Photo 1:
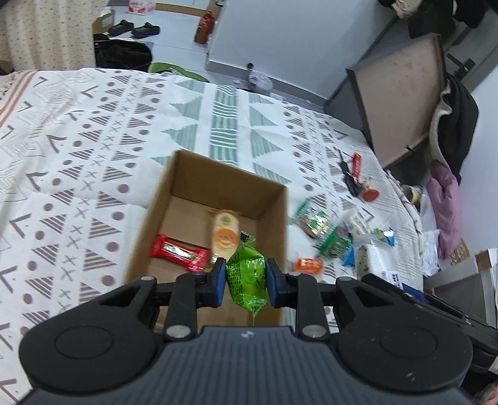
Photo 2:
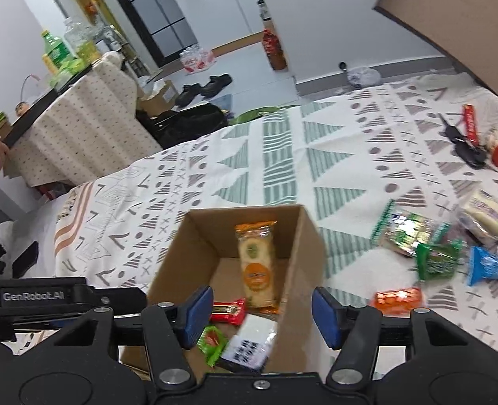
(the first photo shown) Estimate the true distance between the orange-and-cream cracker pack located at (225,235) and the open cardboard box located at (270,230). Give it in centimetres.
Somewhere around 6.2 cm.
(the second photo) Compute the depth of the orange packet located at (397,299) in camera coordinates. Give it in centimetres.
26.0 cm.
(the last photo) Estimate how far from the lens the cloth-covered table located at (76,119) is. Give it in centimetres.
Around 79.7 cm.
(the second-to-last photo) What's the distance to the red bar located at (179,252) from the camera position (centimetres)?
Roughly 29.4 cm from the viewpoint.
